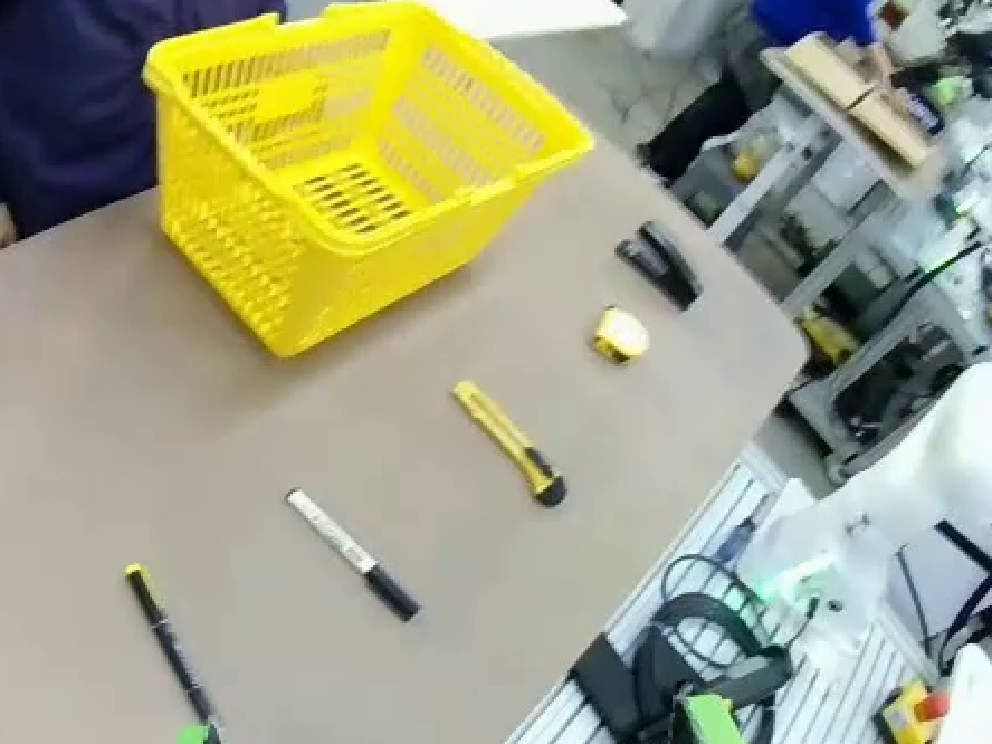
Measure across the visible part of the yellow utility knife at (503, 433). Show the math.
Physical size ≈ 14.5 cm
Edge pixels: (459, 382), (561, 501)
Size in the image = √((561 − 459)² + (501 − 382)²) = 157 px
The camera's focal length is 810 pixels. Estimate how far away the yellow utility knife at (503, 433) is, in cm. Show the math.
Depth = focal length × physical size / size in the image = 810 × 14.5 / 157 = 74.8 cm
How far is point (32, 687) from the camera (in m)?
0.493
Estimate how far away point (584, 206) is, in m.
0.999
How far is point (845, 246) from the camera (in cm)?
191.4
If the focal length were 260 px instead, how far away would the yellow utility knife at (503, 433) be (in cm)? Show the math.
Depth = focal length × physical size / size in the image = 260 × 14.5 / 157 = 24.0 cm
